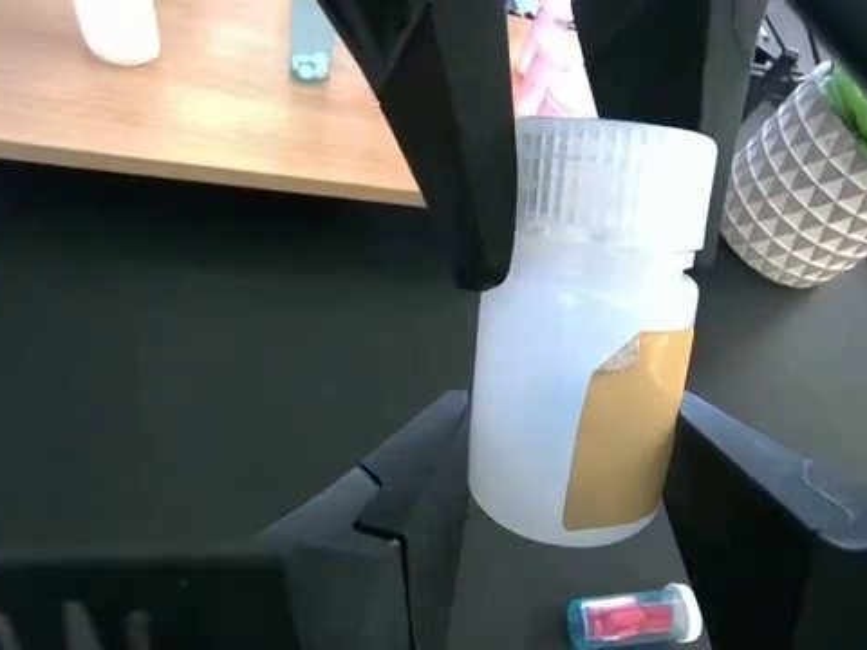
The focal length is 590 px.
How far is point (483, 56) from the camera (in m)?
0.076
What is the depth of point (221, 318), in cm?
30.4
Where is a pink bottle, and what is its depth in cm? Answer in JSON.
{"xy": [553, 96], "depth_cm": 39.1}
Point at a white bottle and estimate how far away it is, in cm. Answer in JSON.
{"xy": [589, 309], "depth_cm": 8.0}
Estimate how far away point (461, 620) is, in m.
0.271
